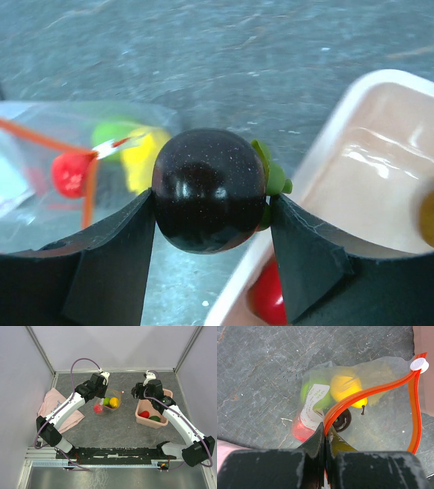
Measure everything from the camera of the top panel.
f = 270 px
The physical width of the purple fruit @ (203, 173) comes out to 57 mm.
